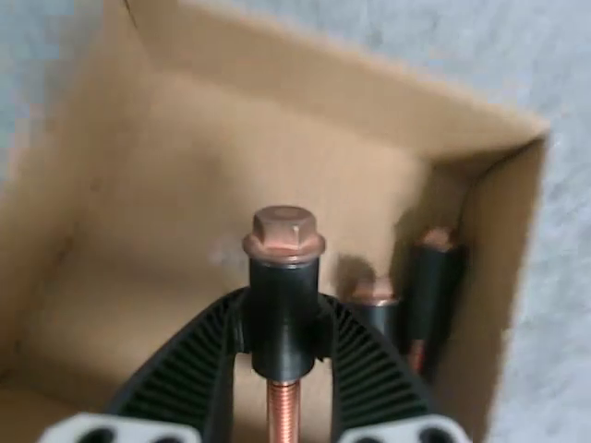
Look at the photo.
Query: Now find how far the spot at (220, 330) is from the copper bolt near (283, 231). (in centimetres) Digits only.
Result: 2.9
Query: distance from camera to the cardboard box near (278, 156)? (in centimetres) Digits only.
Result: 19.1
Query: how far away is the black sleeve near (282, 318) from the camera in this shot
(in centimetres) Digits only.
Result: 11.1
Query: In this picture, how far from the camera is the copper bolt near (283, 231)? (in centimetres) Digits only.
Result: 10.7
